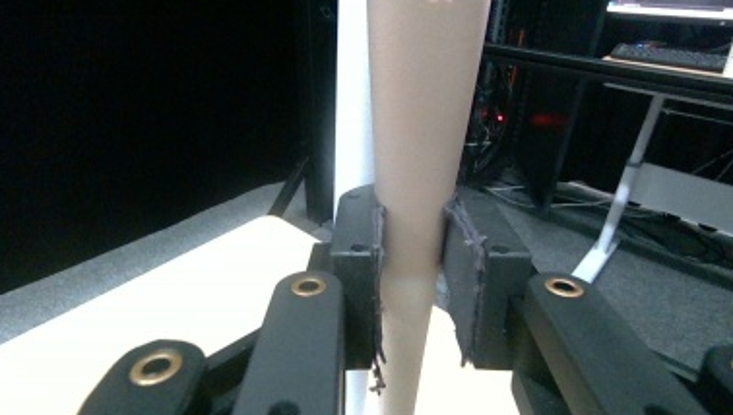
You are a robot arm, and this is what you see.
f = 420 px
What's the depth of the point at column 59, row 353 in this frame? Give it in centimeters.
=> 44.5 centimeters
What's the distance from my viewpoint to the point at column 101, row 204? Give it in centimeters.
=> 136.0 centimeters
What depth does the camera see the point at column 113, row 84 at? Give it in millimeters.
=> 1251 millimeters
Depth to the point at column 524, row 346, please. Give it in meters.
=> 0.074 meters
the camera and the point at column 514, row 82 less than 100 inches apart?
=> Yes
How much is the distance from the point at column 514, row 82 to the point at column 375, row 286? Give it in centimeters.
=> 193.0 centimeters
